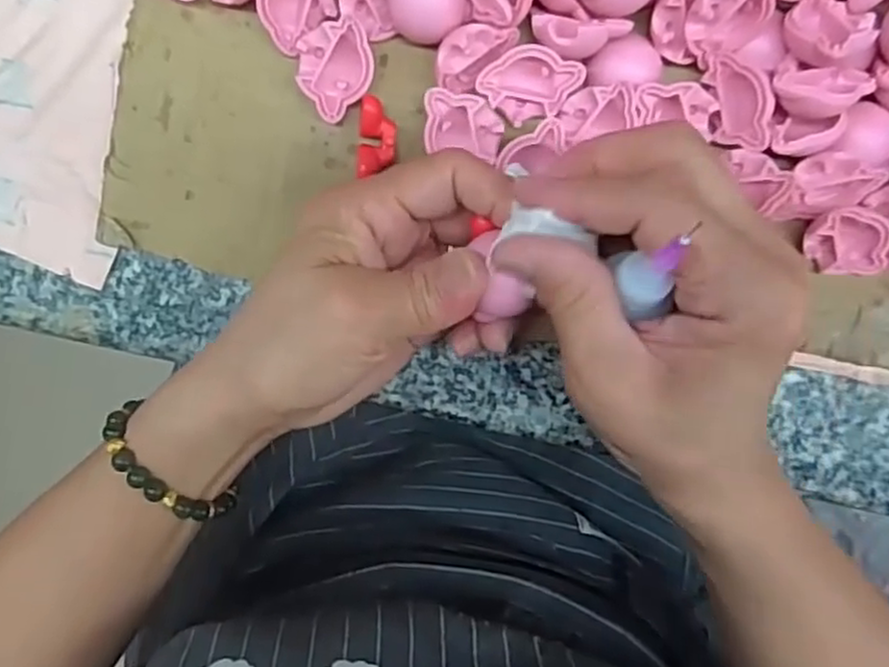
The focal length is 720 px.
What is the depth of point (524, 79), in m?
0.261
